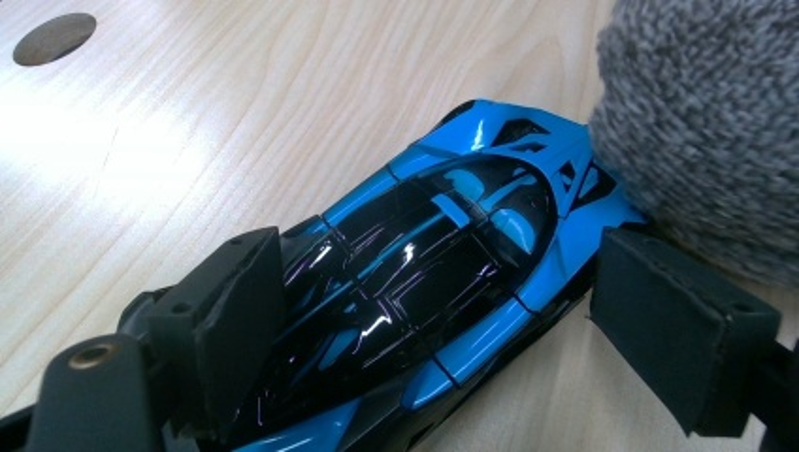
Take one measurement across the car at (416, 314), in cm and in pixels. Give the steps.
Real size ≈ 6.2 cm
Edge pixels: (326, 210), (478, 385)
Apparent size = √((478 − 326)² + (385 − 210)²) = 232 px
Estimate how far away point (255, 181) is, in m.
0.161
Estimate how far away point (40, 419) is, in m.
0.049
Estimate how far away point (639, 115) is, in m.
0.091
